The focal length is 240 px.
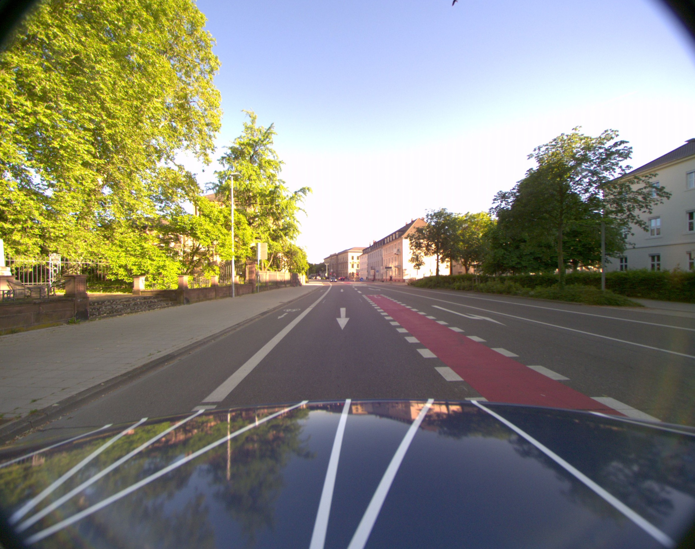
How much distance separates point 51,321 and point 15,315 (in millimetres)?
792

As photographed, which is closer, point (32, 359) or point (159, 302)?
point (32, 359)

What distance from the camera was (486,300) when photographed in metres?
15.6

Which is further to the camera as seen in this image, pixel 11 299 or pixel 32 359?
pixel 11 299

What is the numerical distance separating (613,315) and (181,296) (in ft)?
64.0

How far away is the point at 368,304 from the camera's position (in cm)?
1398

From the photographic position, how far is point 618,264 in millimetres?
30654

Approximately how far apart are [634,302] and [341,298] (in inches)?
682

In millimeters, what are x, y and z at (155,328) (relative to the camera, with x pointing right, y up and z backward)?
(-5936, -1566, -7504)

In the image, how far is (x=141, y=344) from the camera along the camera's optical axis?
5.89m

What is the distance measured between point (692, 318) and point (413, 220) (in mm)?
61631

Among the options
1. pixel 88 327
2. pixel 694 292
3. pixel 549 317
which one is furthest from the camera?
pixel 694 292

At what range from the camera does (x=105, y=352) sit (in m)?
5.28

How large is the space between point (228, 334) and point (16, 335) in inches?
194

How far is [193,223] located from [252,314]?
8.94 metres

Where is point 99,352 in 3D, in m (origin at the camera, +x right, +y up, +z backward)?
(-5.38, -1.61, -5.26)

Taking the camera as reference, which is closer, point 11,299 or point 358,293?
point 11,299

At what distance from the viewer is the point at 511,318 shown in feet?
29.5

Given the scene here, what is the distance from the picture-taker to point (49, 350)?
532 cm

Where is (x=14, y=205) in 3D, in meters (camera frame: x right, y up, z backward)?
(-19.90, 4.26, -14.53)

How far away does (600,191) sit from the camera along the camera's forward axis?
1264 cm

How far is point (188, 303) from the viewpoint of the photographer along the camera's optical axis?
1254 centimetres

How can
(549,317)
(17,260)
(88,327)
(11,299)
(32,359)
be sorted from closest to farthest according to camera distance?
(32,359) → (11,299) → (88,327) → (549,317) → (17,260)
